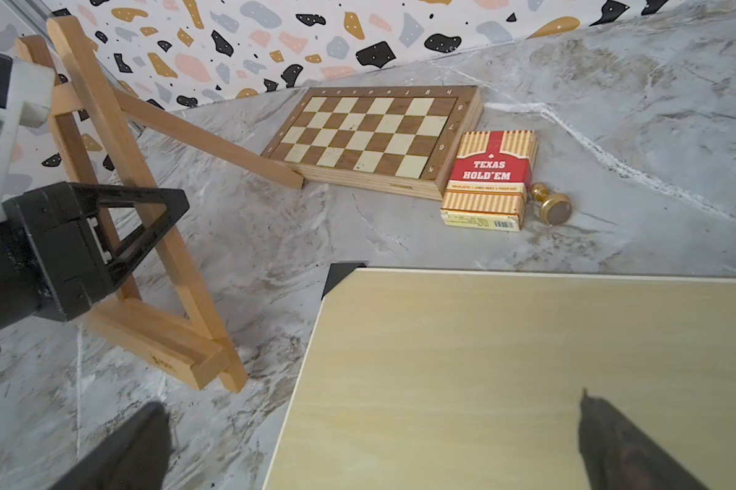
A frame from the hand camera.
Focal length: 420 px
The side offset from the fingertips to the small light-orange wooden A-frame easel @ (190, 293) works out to 0.14 m to the left.
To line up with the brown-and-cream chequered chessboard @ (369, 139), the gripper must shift left.
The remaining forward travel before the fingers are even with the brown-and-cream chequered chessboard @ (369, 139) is 0.35 m.
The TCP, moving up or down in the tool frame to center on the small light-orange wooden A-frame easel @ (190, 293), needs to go 0.12 m down.
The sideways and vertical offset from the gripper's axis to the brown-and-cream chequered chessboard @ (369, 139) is 0.01 m to the left and 0.07 m down.
